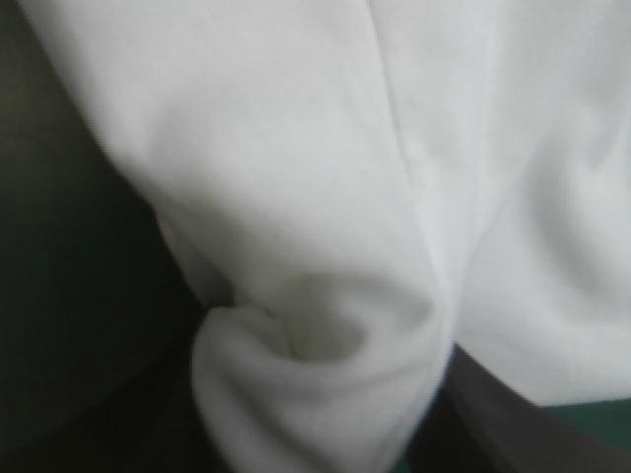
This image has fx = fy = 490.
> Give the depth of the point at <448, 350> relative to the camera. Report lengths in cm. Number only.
9.2
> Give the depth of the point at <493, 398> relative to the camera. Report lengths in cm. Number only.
7.7
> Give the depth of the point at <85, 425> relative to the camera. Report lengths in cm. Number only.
7.0
